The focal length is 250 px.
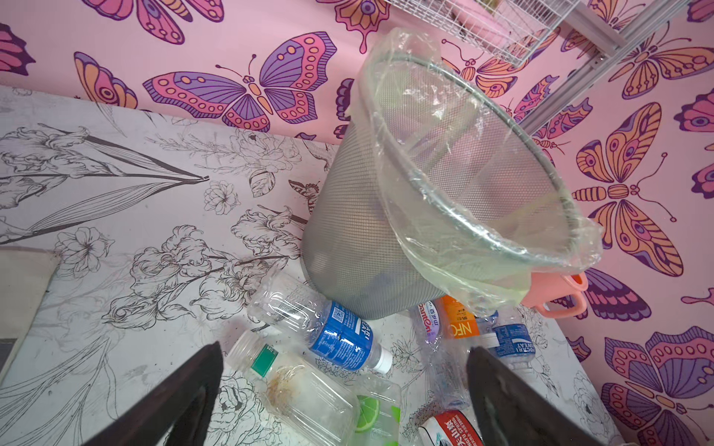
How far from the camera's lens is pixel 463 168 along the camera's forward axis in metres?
0.389

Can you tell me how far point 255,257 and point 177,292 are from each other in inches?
4.19

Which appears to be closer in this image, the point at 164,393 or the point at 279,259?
the point at 164,393

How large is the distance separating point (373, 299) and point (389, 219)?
147 mm

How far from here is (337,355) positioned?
12.73 inches

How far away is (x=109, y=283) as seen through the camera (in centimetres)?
30.2

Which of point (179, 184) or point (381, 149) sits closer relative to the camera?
point (381, 149)

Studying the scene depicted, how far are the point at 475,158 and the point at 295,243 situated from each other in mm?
313

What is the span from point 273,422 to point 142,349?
170 millimetres

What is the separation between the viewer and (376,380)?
37.4 cm

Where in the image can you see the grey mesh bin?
[355,232]

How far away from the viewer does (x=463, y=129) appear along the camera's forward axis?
0.366m

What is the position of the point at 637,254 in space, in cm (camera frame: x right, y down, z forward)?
(63.0, 7.2, 53.9)

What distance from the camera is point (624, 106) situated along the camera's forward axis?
57.2cm

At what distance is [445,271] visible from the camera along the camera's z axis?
0.713 feet

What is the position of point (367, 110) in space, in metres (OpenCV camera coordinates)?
(0.018, -0.080, 0.199)

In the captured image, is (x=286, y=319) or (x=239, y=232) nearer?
(x=286, y=319)

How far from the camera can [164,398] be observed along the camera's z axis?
0.067 meters
